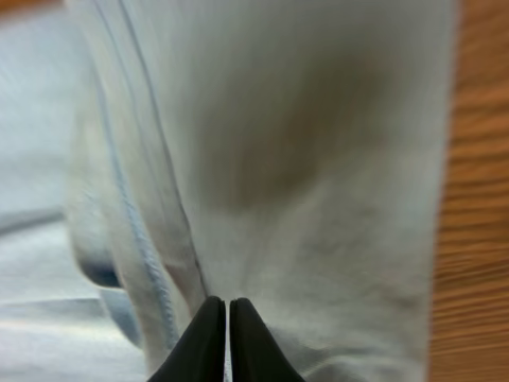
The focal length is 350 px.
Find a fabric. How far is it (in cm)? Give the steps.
Position in the image: (258, 168)
Opposite edges: (71, 189), (439, 191)
Size in pixels = sqrt((439 - 71)^2 + (191 - 189)^2) = 368 px
True size: about 14.7 cm
Distance from the camera = focal length * true size / size in pixels = 350 * 14.7 / 368 = 14.0 cm
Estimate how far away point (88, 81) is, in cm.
13.0
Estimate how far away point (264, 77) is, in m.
0.119
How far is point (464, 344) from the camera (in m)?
0.150
